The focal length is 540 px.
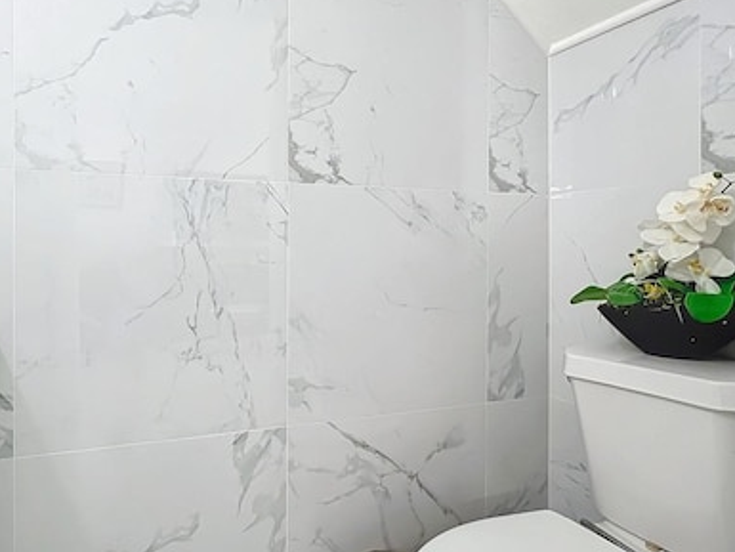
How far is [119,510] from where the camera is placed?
3.47 ft

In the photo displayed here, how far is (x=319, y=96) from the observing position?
123 centimetres

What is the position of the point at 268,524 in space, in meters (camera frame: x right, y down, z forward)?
(-0.23, 0.55, 1.22)

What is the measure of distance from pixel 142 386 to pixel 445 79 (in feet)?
3.39

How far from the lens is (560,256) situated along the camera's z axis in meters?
1.56

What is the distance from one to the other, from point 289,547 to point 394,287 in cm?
64

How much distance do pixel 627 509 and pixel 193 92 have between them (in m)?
1.20

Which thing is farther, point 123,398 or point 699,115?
point 699,115

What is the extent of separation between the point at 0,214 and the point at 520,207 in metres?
1.25

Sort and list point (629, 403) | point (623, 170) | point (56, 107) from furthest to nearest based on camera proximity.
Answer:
point (623, 170) → point (629, 403) → point (56, 107)

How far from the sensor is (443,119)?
1400 millimetres

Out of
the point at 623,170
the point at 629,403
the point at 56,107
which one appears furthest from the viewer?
the point at 623,170

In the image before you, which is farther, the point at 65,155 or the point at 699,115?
the point at 699,115

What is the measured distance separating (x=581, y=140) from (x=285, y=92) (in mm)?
796

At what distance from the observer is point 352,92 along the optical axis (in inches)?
49.9

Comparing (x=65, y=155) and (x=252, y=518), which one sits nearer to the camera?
(x=65, y=155)

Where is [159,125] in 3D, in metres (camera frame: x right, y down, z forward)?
(-0.43, -0.31, 1.06)

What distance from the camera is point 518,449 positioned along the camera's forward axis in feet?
5.12

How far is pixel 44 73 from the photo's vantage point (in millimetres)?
946

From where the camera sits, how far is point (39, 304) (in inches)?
38.0

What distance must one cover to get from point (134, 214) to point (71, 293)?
0.20 m

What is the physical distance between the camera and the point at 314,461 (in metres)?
1.26

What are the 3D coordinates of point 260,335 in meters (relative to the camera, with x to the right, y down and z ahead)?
(-0.24, 0.13, 1.18)
